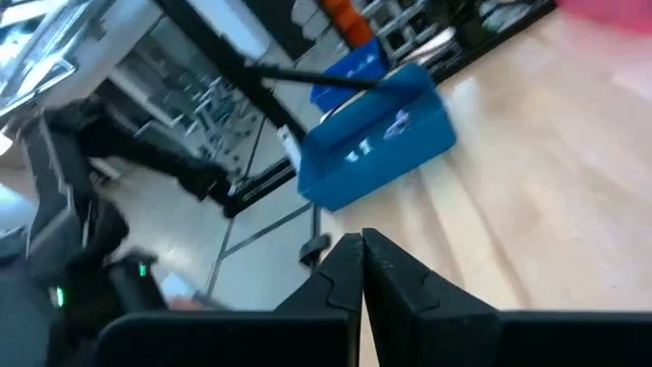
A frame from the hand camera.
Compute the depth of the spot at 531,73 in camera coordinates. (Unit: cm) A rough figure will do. It's 46 cm away.
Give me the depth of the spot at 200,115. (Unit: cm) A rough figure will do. Close to 387 cm.
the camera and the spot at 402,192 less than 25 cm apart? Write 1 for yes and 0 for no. 0
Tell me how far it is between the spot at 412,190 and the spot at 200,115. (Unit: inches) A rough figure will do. Approximately 152 in.
